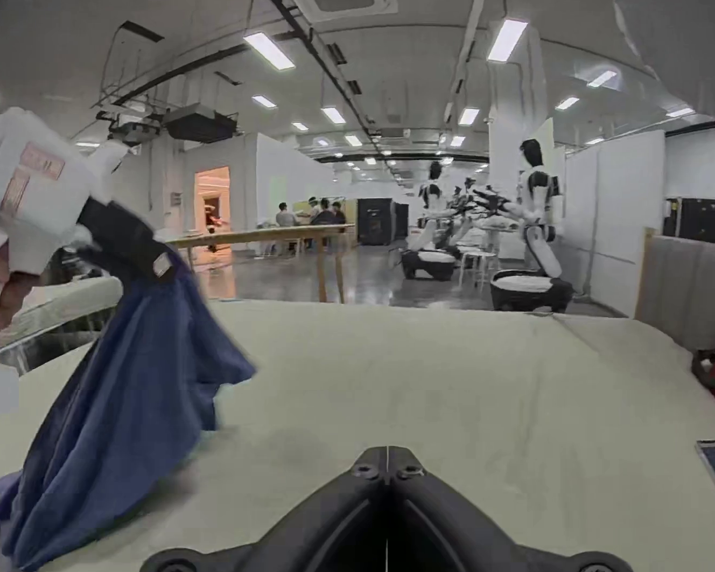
At what distance from the camera does the spot at pixel [337, 126] appear? Give it in metres.
Answer: 7.45 metres
Which is farther from the spot the photo was taken from, the spot at pixel [221, 225] or the spot at pixel [244, 316]?
Answer: The spot at pixel [221, 225]
I wonder if the spot at pixel [320, 361] is further away from the camera than the spot at pixel [456, 237]. (yes/no)
Answer: No
depth from camera for the spot at pixel [391, 340]
Give it in metres.
Answer: 0.79 metres
What's the distance to the spot at pixel [472, 65] from the camera position? Give it in metres.
Answer: 5.48 metres
The spot at pixel [472, 65] is how far from the spot at pixel [320, 361]? Give it in metres.
Answer: 7.52 metres
